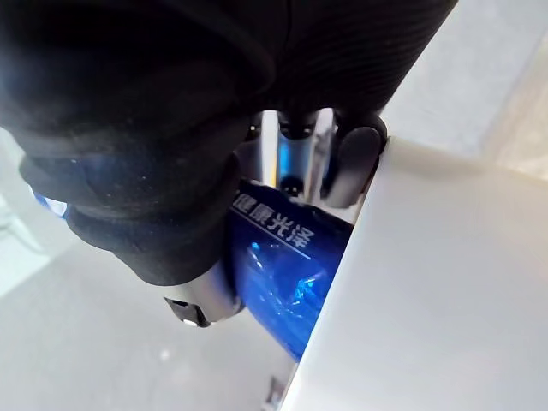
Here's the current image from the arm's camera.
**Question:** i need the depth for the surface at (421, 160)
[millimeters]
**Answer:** 81

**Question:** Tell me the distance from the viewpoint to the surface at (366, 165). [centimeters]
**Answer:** 9.7

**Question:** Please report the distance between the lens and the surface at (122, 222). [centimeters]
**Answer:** 6.1

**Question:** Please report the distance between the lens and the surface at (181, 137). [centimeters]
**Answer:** 5.2

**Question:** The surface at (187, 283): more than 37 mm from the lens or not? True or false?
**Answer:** True

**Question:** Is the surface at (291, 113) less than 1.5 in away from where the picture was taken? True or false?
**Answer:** False

